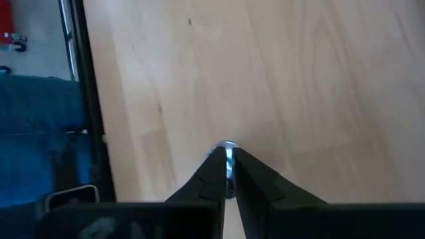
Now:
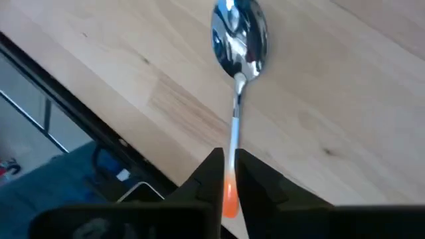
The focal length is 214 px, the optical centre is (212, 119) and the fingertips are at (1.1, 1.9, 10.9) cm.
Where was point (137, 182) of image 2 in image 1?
[89, 182]
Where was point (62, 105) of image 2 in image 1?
[82, 77]
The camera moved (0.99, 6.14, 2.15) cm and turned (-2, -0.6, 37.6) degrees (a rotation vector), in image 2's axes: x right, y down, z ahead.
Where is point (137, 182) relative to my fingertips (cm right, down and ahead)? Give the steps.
In image 1: (89, 182)
Lens distortion: small
Without the rotation = (89, 182) rotated by (2, 0.6, -37.6) degrees = (154, 234)
Shift in y = 234 - 182 = 52 px
Pixels from centre = 234 - 119 = 115 px
Depth = (focal length * move down - pixels from centre * move ahead) / shift = (214 * 6.14 - 115 * 2.15) / 52 = (1313.96 - 247.25) / 52 = 1066.71 / 52 = 20.5 cm
Right of the camera = (x - centre x) * depth / focal length = (137 - 212) * 20.5 / 214 = -7.2 cm
Down from the camera = (y - centre y) * depth / focal length = (182 - 119) * 20.5 / 214 = 6.0 cm
Offset = (right, down, depth) - fingertips = (-7.2, 6.0, 20.5) - (1.1, 1.9, 10.9) = (-8.3, 4.1, 9.6) cm
Between the fingers? no
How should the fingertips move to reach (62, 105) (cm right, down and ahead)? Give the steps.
In image 1: (82, 77)
Lens distortion: small
Without the rotation = (82, 77) rotated by (2, 0.6, -37.6) degrees = (84, 157)
Shift in y = 157 - 105 = 52 px
Pixels from centre = 157 - 119 = 38 px
Depth = (focal length * move down - pixels from centre * move ahead) / shift = (214 * 6.14 - 38 * 2.15) / 52 = (1313.96 - 81.7) / 52 = 1232.26 / 52 = 23.7 cm
Right of the camera: about -16.8 cm
Down from the camera: about -1.6 cm
Offset = (right, down, depth) - fingertips = (-16.8, -1.6, 23.7) - (1.1, 1.9, 10.9) = (-17.9, -3.5, 12.8) cm
Between the fingers? no
